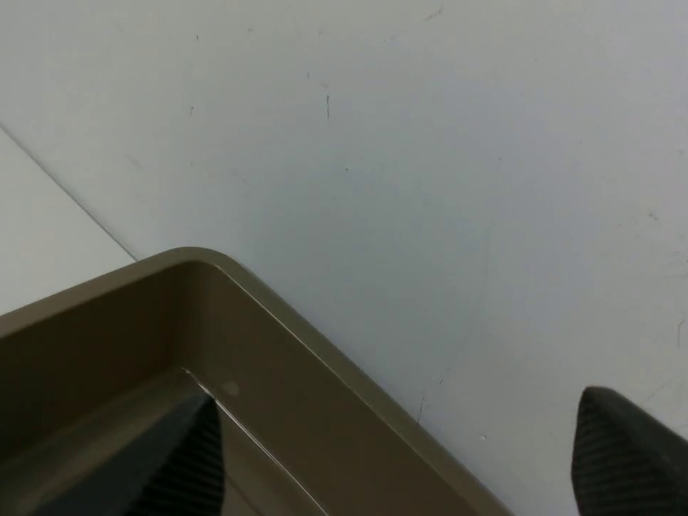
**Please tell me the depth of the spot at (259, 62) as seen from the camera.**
38.9cm

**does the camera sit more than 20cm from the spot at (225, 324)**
yes

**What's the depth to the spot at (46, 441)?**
42.1cm

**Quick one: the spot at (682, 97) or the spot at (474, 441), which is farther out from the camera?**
the spot at (474, 441)

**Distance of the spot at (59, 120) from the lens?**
56.2cm

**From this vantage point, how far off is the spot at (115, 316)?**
42.0cm

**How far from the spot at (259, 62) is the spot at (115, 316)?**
18.2cm

